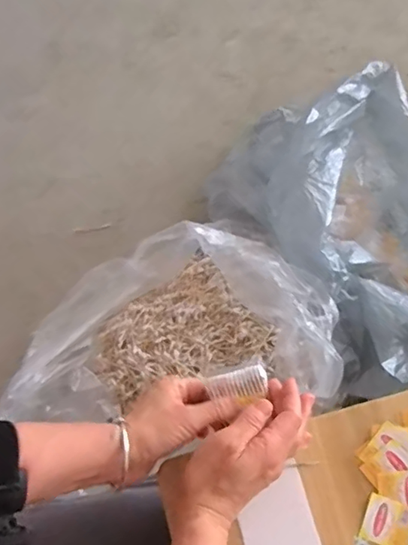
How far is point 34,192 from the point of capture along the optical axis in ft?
3.737

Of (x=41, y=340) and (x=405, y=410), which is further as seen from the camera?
(x=41, y=340)

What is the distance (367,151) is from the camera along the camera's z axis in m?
1.070

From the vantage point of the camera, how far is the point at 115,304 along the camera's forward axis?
0.925 meters

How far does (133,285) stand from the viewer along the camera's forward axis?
0.923m

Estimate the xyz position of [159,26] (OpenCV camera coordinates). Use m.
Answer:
(-0.102, -0.575, 1.321)

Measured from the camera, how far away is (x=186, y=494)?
1.286 feet

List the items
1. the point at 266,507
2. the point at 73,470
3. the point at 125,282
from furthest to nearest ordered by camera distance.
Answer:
the point at 125,282
the point at 266,507
the point at 73,470

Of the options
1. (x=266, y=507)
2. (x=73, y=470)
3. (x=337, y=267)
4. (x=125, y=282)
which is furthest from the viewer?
(x=125, y=282)

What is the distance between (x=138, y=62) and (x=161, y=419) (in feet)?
3.430

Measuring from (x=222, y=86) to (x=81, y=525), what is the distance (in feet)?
3.362

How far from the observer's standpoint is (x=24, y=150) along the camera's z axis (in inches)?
46.79

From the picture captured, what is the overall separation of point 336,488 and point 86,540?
8.64 inches

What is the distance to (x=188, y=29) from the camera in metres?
1.297

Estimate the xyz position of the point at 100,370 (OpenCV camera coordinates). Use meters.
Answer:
(-0.170, 0.161, 0.885)

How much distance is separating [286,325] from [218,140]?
0.560m

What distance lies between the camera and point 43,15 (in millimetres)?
1380

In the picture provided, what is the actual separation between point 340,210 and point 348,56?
1.469 feet

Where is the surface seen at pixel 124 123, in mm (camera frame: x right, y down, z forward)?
(-173, -324, 1219)

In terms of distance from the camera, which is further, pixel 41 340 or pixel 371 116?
pixel 371 116

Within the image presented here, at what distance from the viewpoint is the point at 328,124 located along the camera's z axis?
0.938 metres

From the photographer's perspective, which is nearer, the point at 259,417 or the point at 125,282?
the point at 259,417

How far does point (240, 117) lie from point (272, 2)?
299 millimetres
